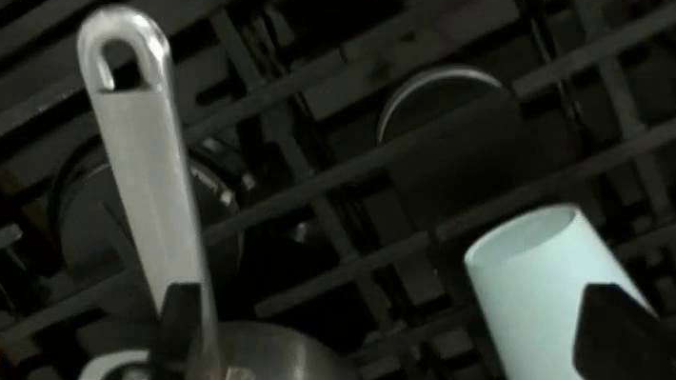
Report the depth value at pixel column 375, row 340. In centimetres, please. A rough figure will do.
Roughly 38 cm.
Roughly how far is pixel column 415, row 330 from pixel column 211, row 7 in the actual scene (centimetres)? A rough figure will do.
Roughly 20 cm.
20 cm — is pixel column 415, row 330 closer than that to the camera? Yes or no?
No.
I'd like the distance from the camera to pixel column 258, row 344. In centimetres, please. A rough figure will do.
Roughly 33 cm.
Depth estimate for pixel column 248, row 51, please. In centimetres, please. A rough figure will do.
Roughly 33 cm.
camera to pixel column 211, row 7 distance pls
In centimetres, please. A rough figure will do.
Roughly 32 cm.
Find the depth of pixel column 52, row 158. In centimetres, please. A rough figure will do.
Roughly 36 cm.
